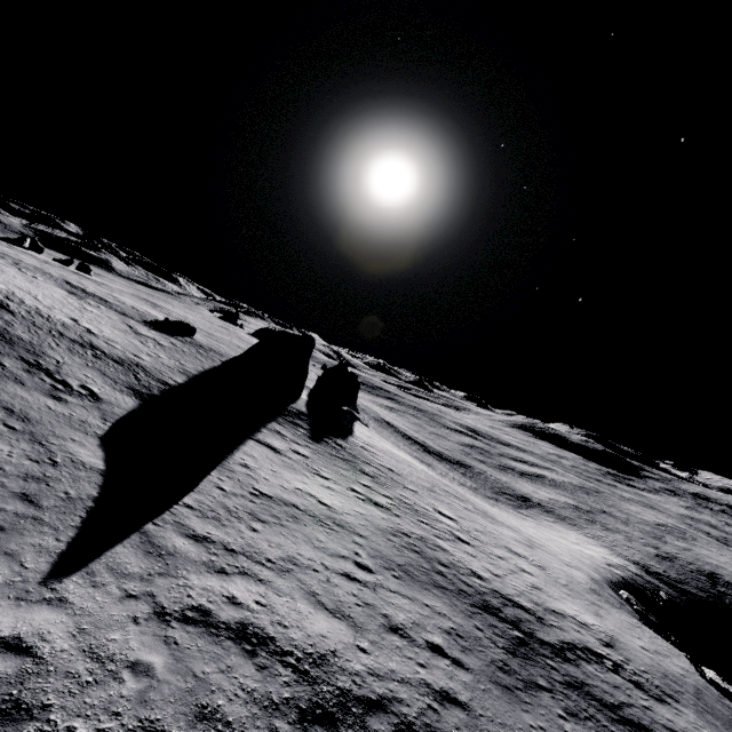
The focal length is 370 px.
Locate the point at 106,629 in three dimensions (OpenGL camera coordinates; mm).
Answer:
(-5018, -5107, -7090)

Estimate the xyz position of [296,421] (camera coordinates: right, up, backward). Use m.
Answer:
(-5.33, -4.27, -28.19)

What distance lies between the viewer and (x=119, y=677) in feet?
20.9

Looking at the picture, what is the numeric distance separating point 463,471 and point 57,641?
246 feet

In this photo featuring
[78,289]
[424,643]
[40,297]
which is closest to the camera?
[424,643]

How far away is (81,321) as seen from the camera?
2402 centimetres

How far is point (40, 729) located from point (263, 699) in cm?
345

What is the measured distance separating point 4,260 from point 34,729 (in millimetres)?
37345

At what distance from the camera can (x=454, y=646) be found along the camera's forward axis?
11.0 m

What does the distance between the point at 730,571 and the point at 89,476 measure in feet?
345

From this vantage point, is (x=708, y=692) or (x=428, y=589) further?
(x=708, y=692)

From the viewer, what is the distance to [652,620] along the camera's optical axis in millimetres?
23344

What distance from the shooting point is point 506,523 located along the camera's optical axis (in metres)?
31.3

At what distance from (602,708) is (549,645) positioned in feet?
7.23

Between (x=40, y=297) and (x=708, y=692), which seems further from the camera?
(x=40, y=297)

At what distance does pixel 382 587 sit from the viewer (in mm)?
12328

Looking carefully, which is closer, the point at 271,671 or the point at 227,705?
the point at 227,705

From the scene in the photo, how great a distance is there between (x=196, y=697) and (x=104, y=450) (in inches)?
360

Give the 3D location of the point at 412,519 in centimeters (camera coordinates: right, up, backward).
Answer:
(243, -808, -1922)

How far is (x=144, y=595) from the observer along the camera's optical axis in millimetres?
8188

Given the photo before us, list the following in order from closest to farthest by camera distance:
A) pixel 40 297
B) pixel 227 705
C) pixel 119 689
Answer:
pixel 119 689 → pixel 227 705 → pixel 40 297

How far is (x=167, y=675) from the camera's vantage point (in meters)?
6.74

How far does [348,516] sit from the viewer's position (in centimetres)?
1625
